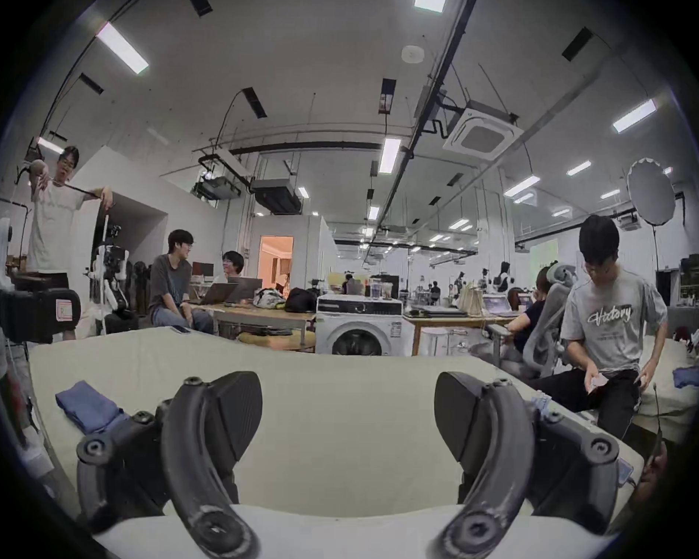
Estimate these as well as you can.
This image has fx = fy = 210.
Input: Find out if the surface at 224,245 is farther than 8 metres from the camera
Yes or no?
Output: no
Input: Find out if the surface at 494,302 is farther than 1 metre from the camera
Yes or no?
Output: yes
Input: Find out if the surface at 208,208 is farther than 2.1 metres from the camera
Yes or no?
Output: yes
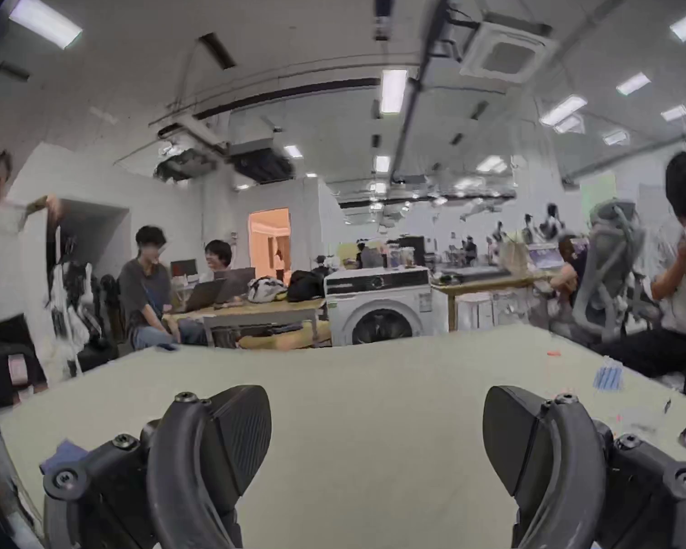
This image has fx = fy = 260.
Input: Find out if the surface at 344,427 is farther than 1 metre from the camera
Yes or no?
Output: no
Input: Find out if the surface at 569,308 is farther than 0.48 metres from the camera
Yes or no?
Output: yes
Input: Find out if the surface at 372,496 is farther than 0.5 metres from the camera
Yes or no?
Output: no
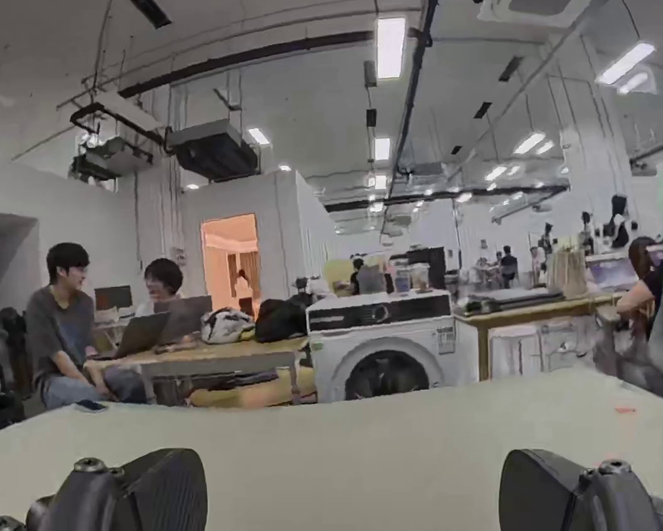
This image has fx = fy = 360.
Input: Find out if the surface at 591,464 is farther than 0.2 metres from the camera
Yes or no?
Output: yes
Input: Find out if the surface at 265,341 is farther than 2 metres from the camera
Yes or no?
Output: no
Input: Find out if the surface at 648,219 is farther than 2 metres from the camera
Yes or no?
Output: yes
